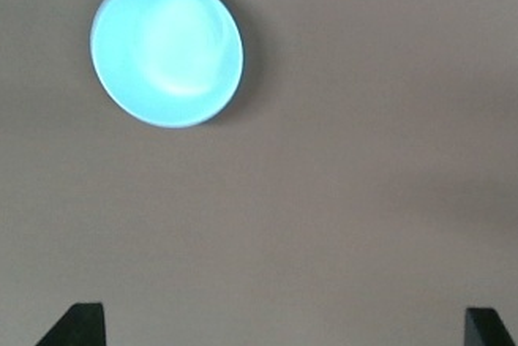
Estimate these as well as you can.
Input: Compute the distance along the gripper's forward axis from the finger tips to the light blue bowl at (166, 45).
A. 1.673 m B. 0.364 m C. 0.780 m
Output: B
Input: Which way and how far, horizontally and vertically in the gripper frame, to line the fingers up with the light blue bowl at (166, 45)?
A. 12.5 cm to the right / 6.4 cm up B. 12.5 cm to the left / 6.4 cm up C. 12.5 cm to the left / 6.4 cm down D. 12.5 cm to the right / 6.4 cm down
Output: B
